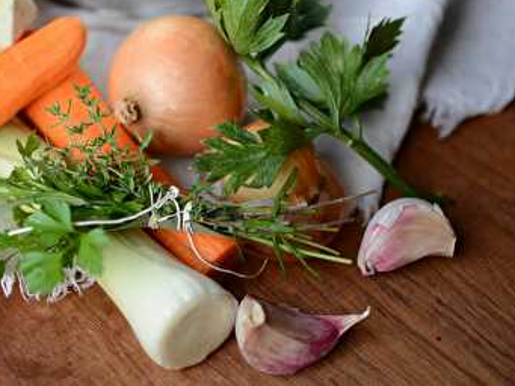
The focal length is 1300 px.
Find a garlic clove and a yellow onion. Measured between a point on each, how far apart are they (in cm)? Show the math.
Garlic clove: pixel (287, 335), depth ≈ 52.6 cm
Yellow onion: pixel (175, 83), depth ≈ 58.6 cm
Gap across the image ≈ 11.3 cm
Depth gap = 58.6 − 52.6 = 6.0 cm
Distance = √(gap across the image² + depth gap²) = √(11.3² + 6.0²) = 12.8 cm
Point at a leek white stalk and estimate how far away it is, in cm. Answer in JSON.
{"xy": [144, 281], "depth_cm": 53.5}
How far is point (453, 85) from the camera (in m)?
0.659
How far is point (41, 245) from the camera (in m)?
0.520
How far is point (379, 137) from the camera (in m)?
0.625
